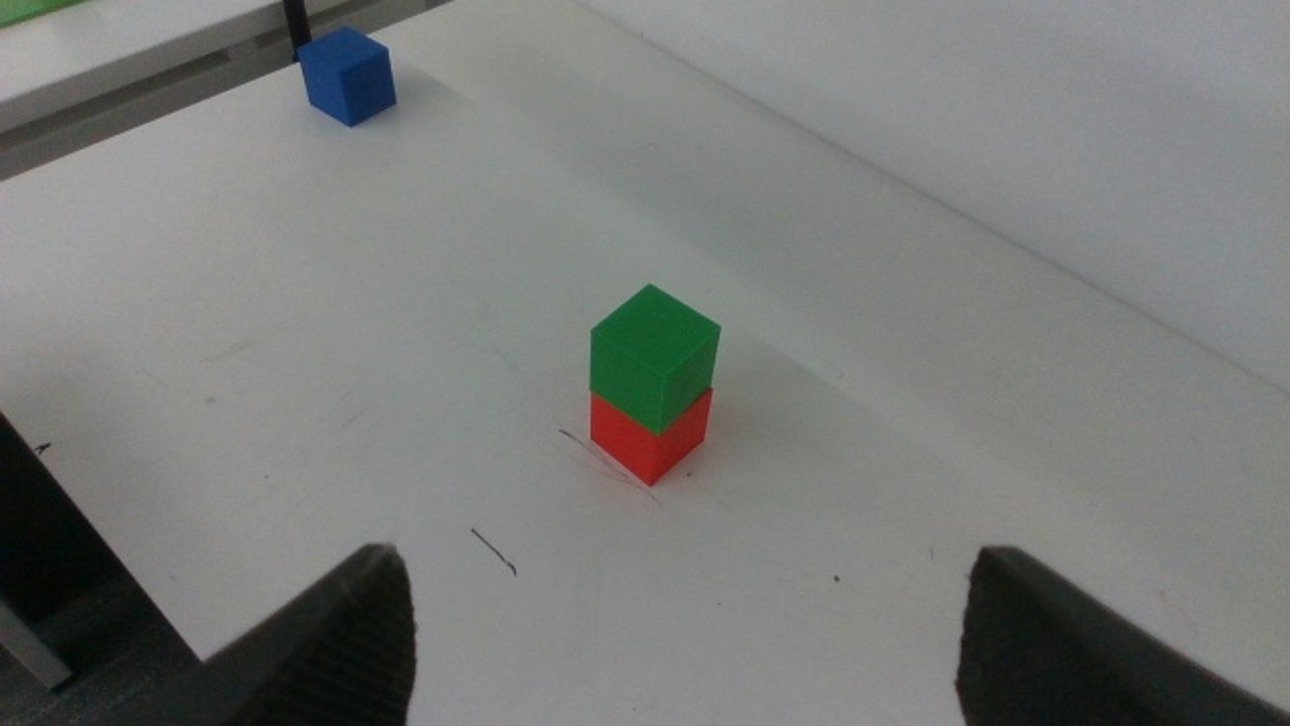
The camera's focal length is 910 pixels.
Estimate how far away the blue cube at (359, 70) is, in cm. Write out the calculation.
Actual size ~ 6.9 cm
Edge pixels: (309, 94), (388, 58)
Size in pixels = sqrt((388 - 309)**2 + (94 - 58)**2) = 87 px
Distance from the camera = focal length * actual size / size in pixels = 910 * 6.9 / 87 = 72.2 cm
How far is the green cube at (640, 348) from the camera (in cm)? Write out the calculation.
Actual size ~ 6.8 cm
Edge pixels: (601, 321), (702, 390)
Size in pixels = sqrt((702 - 601)**2 + (390 - 321)**2) = 122 px
Distance from the camera = focal length * actual size / size in pixels = 910 * 6.8 / 122 = 50.7 cm
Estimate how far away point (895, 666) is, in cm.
47.0
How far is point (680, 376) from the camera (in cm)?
47.0
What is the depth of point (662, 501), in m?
0.526
